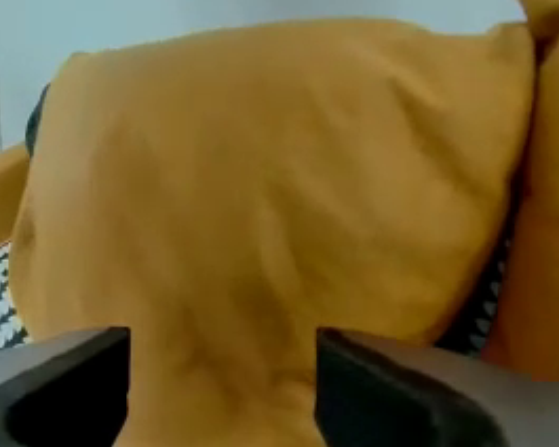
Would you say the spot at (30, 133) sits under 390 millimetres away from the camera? No
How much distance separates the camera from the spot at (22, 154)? About 580 millimetres
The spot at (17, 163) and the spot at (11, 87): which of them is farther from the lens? The spot at (11, 87)
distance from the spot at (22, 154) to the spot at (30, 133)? About 54 millimetres
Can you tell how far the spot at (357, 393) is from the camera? About 79 millimetres
